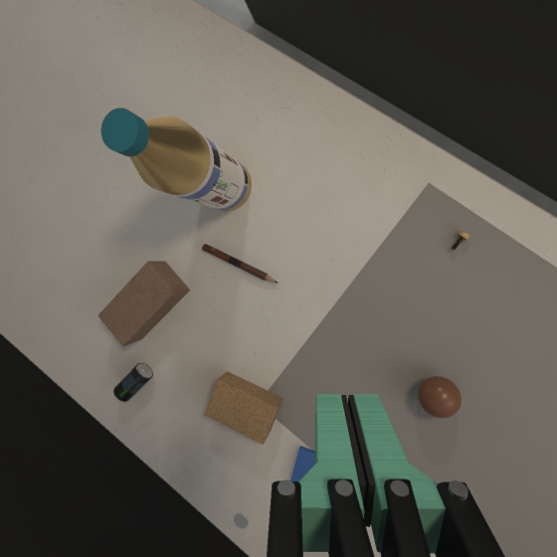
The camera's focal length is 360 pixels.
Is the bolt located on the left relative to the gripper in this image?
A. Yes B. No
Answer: B.
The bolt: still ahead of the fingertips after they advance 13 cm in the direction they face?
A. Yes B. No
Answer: A.
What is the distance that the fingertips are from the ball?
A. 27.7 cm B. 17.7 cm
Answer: A.
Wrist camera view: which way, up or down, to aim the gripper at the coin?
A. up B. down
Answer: B.
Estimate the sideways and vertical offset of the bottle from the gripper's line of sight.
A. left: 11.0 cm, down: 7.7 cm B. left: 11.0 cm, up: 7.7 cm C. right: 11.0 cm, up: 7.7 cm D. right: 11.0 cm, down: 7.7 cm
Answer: B.
